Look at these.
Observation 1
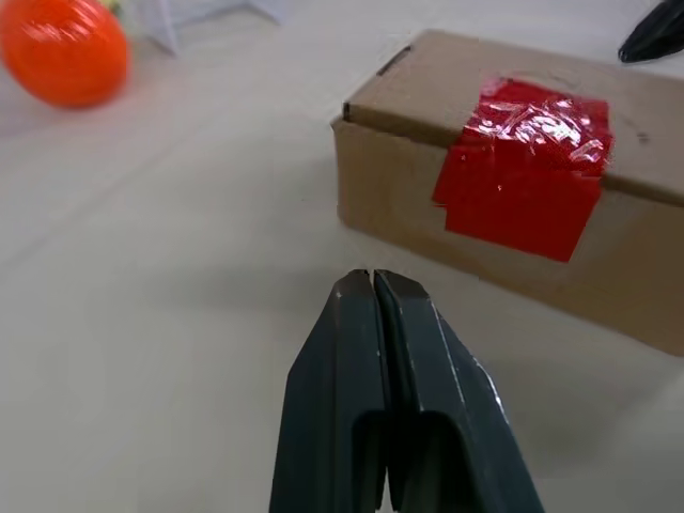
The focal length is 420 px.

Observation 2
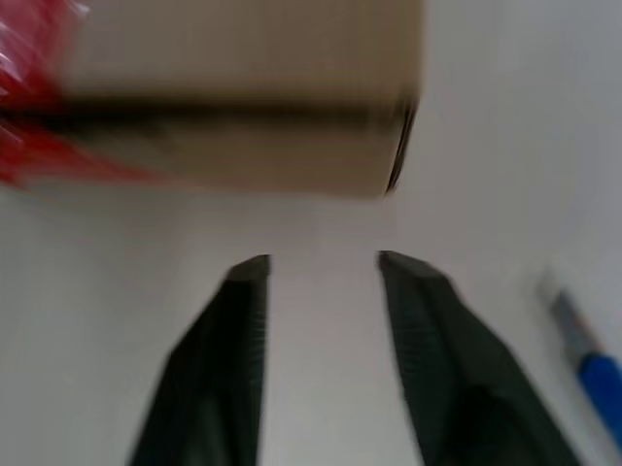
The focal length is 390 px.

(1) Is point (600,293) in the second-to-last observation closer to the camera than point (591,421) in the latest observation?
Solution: no
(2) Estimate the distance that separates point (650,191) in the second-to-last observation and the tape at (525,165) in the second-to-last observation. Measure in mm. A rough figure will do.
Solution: around 38 millimeters
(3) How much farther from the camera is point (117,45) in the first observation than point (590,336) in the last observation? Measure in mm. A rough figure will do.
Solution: 127 millimeters
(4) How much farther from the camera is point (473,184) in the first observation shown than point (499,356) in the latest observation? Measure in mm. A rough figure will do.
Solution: 82 millimeters
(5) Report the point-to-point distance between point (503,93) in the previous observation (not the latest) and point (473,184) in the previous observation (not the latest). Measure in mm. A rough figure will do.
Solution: around 43 millimeters
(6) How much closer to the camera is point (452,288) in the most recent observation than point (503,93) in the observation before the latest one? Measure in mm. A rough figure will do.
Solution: 83 millimeters
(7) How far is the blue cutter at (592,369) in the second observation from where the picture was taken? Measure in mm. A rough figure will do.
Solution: around 128 millimeters
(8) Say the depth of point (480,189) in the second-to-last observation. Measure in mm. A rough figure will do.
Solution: around 143 millimeters
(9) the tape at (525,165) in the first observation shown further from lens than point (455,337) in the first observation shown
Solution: yes
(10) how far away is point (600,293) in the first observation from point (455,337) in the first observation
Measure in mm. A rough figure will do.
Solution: around 120 millimeters
